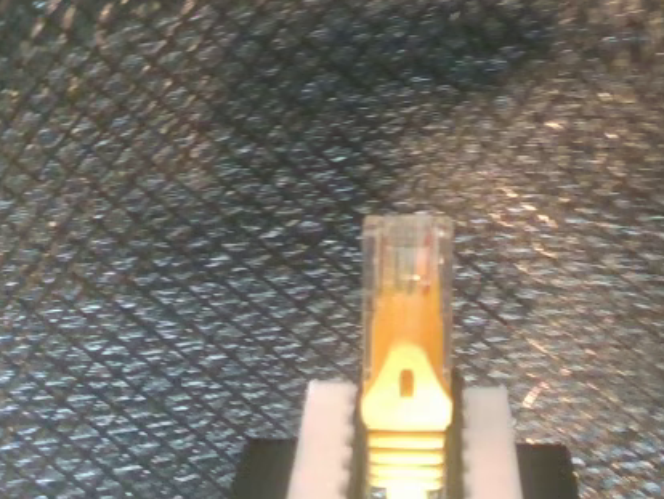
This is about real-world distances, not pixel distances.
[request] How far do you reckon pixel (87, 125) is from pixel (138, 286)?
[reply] Between pixel (87, 125) and pixel (138, 286), the distance is 0.057 m.
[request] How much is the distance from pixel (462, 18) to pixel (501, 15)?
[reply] Pixel (462, 18) and pixel (501, 15) are 0.013 m apart.
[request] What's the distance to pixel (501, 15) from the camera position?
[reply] In camera coordinates, pixel (501, 15) has a depth of 0.323 m.
